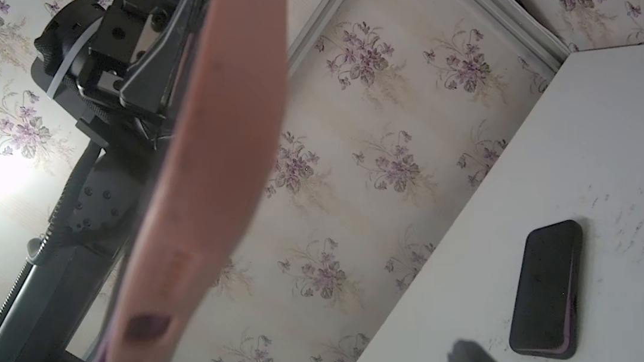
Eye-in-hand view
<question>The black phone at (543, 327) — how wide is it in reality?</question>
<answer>approximately 6.2cm</answer>
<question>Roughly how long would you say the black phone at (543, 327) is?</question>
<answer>approximately 14.8cm</answer>
